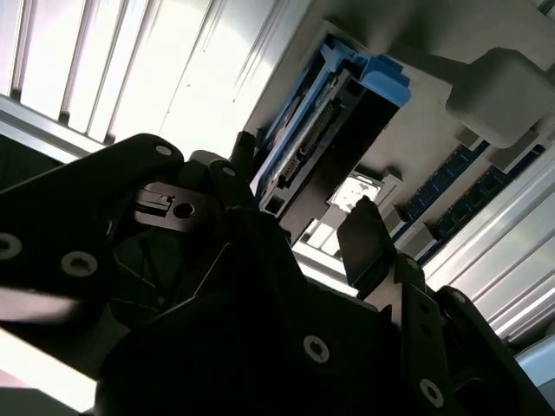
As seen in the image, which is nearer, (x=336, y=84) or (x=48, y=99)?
(x=336, y=84)

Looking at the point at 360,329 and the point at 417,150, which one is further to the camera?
the point at 417,150

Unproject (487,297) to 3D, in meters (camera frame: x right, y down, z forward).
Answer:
(0.229, 0.099, 0.367)

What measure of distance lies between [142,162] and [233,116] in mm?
198

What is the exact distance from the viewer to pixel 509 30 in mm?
237

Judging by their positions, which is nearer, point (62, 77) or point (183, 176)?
point (183, 176)

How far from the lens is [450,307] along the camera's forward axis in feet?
0.361

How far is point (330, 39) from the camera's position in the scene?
20.7 cm

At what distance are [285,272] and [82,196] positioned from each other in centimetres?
4.8

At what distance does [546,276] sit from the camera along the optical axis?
0.349 meters

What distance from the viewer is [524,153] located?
0.836 feet

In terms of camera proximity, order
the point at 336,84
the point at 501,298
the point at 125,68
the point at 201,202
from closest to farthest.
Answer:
the point at 201,202 → the point at 336,84 → the point at 125,68 → the point at 501,298

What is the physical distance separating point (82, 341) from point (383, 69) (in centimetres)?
10.8

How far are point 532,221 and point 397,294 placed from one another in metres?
0.302

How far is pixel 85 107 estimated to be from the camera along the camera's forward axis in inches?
11.09

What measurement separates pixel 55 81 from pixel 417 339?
0.314m

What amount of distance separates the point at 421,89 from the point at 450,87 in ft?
0.408

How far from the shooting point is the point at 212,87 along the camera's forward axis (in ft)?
0.886

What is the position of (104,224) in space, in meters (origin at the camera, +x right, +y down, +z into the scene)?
(-0.037, 0.004, 0.074)

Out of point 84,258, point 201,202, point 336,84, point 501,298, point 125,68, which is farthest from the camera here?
point 501,298

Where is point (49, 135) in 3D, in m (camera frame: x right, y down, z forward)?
(-0.197, -0.062, 0.295)

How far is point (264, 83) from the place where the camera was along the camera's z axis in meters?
0.267

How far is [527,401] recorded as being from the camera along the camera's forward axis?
8.3cm
